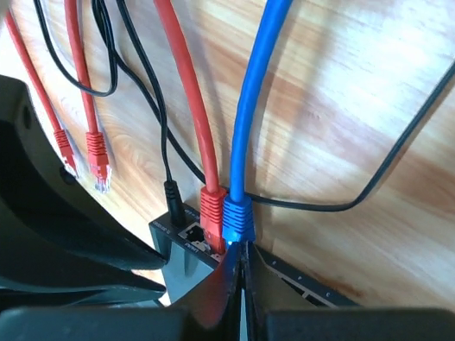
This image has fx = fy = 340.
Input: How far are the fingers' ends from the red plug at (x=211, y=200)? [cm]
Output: 2.6cm
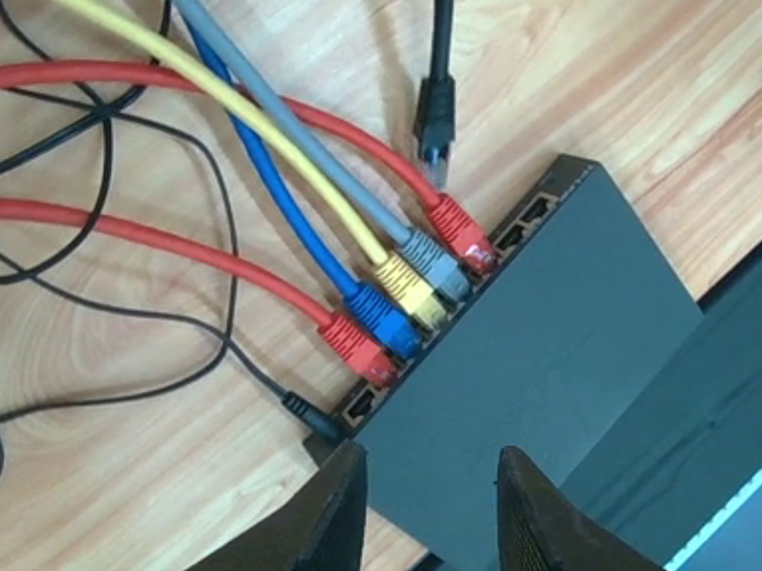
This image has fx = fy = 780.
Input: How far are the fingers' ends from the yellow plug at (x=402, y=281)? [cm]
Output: 14.4cm
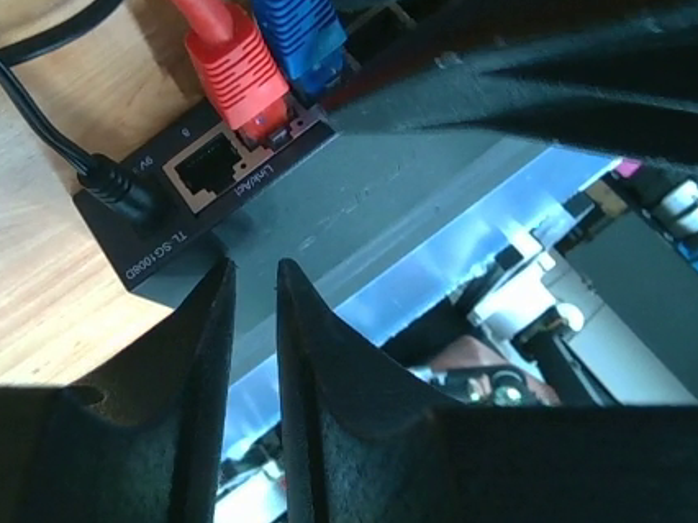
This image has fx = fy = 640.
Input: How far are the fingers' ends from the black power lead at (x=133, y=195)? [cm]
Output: 4.2cm
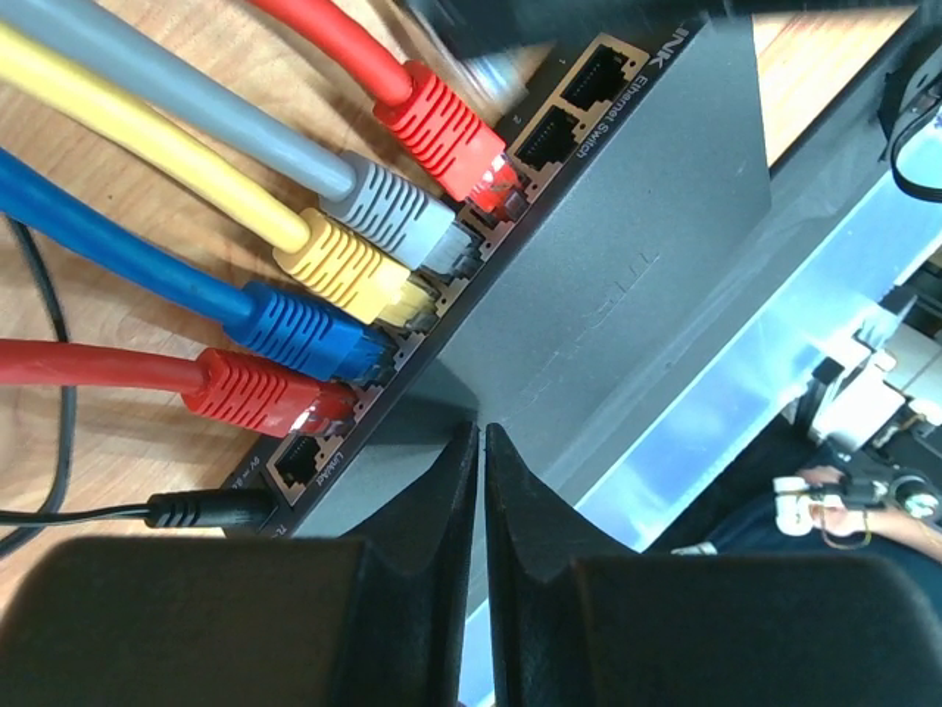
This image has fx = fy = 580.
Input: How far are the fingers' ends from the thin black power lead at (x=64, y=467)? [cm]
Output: 8.8cm
